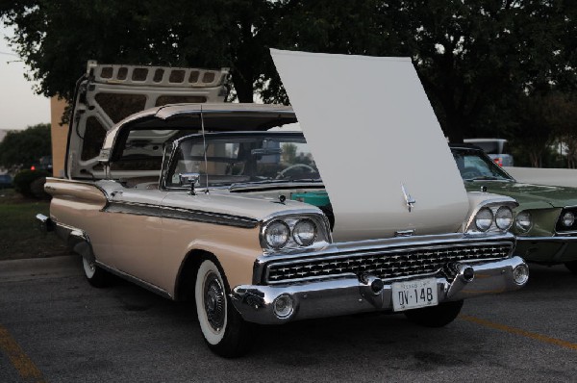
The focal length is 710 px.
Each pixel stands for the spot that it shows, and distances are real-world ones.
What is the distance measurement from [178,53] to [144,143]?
6.05m

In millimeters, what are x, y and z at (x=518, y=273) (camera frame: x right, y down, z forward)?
(1503, 537, 4633)

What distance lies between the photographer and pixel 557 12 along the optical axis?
50.5 feet

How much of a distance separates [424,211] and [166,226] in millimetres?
1778

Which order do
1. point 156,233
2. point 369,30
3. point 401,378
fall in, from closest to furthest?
point 401,378 < point 156,233 < point 369,30

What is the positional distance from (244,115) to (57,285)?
2859 mm

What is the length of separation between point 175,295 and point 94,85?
12.0ft

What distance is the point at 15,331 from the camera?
5285 mm

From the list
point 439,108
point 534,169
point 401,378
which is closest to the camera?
point 401,378

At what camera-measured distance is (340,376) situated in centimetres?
406

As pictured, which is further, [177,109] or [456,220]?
[177,109]

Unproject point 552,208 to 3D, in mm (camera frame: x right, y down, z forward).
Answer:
(2426, 155, 6523)

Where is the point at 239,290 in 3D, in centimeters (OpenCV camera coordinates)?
(-27, 55, 393)

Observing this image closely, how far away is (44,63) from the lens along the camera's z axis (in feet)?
45.8

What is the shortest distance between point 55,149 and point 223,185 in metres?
38.2

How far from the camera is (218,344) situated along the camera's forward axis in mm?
4426

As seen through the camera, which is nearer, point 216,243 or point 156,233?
point 216,243

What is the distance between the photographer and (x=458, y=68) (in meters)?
19.2

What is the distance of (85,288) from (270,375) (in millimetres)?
3519

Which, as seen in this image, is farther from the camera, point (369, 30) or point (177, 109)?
point (369, 30)

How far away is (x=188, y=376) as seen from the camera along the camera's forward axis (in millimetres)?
4117

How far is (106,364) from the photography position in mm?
4406

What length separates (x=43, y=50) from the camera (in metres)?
14.0
